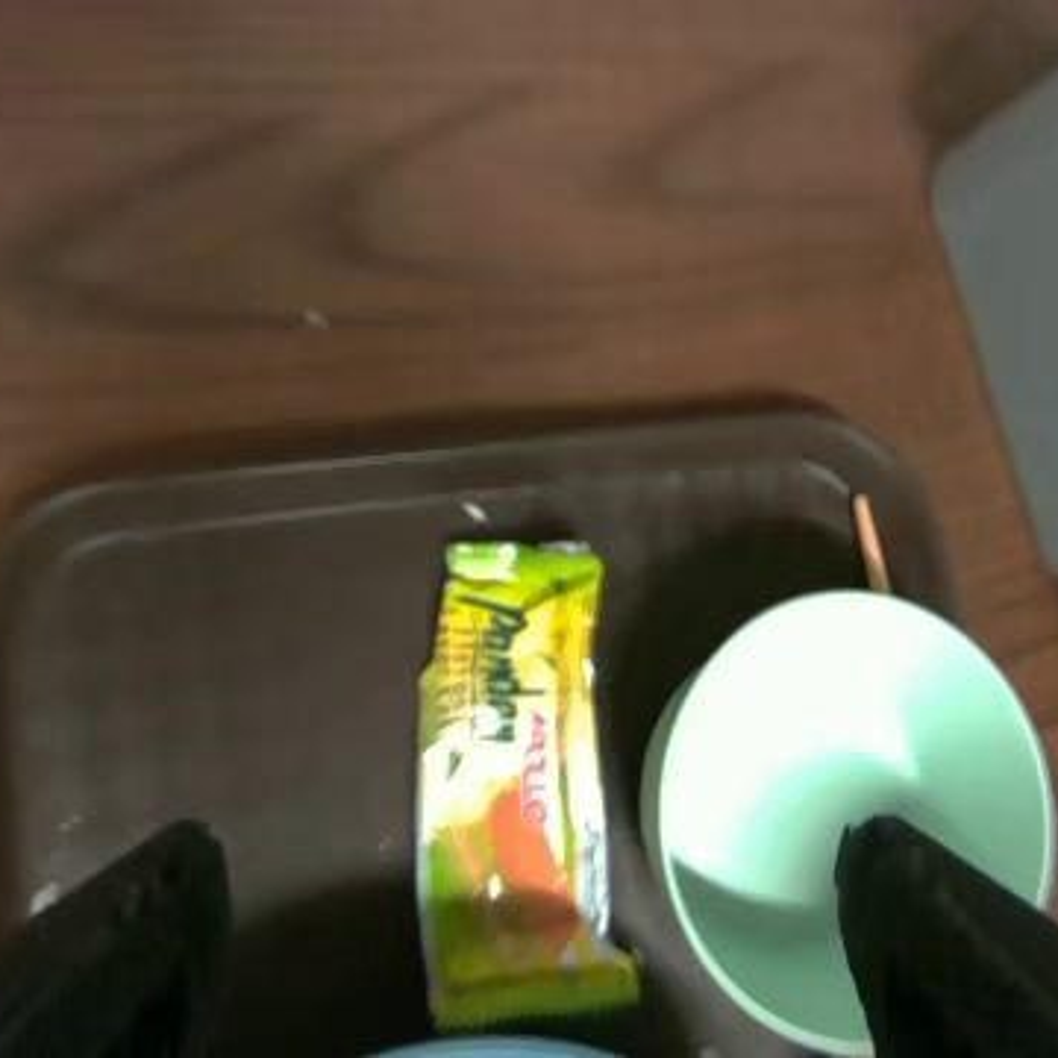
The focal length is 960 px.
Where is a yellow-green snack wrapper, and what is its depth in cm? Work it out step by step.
Location: (521, 780)
Edges: (418, 790), (600, 775)
Size in the image = sqrt((600 - 418)^2 + (790 - 775)^2) = 183 px
True size ≈ 5.1 cm
Distance from the camera = focal length * true size / size in the image = 960 * 5.1 / 183 = 26.8 cm
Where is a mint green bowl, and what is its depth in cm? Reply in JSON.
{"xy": [786, 736], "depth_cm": 29.7}
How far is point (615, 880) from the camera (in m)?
0.280
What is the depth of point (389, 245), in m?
0.304
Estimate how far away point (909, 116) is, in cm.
36.6
